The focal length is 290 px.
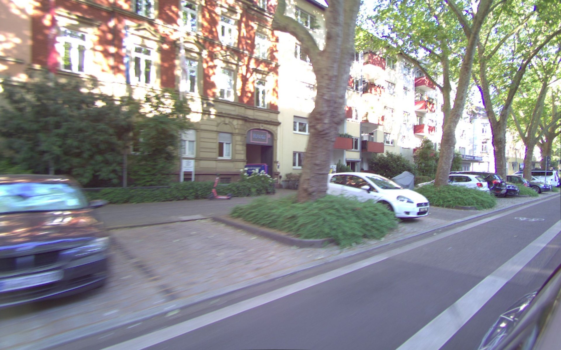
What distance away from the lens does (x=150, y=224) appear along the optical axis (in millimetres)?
7936

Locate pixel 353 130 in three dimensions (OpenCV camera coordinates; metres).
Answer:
(7.36, -3.77, 27.66)

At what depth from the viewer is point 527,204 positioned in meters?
14.4

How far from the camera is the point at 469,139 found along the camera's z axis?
48.6 metres

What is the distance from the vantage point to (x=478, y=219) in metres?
9.78

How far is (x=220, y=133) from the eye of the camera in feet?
60.1

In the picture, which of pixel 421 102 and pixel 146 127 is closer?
pixel 146 127

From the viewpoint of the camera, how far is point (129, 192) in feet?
38.1

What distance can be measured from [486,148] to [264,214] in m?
66.6

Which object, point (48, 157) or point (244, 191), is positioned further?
point (244, 191)

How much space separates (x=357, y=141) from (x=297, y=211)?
23452 mm

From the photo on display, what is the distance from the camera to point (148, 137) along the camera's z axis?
39.9 ft

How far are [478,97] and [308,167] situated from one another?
1072 inches

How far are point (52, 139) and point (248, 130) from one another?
1161 centimetres

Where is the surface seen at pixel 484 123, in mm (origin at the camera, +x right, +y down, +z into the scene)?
(41809, -9262, 58324)

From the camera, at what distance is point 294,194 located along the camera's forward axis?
888 centimetres

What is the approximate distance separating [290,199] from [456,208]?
821 centimetres

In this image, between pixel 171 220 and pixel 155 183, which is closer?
pixel 171 220

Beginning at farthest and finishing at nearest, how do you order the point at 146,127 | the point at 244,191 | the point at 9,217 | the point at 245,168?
the point at 245,168, the point at 244,191, the point at 146,127, the point at 9,217

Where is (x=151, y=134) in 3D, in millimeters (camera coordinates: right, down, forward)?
(-5427, -1546, 12602)

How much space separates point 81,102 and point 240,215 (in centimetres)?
789

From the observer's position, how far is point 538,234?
711 cm

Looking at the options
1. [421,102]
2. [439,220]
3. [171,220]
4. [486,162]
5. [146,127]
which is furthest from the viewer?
[486,162]
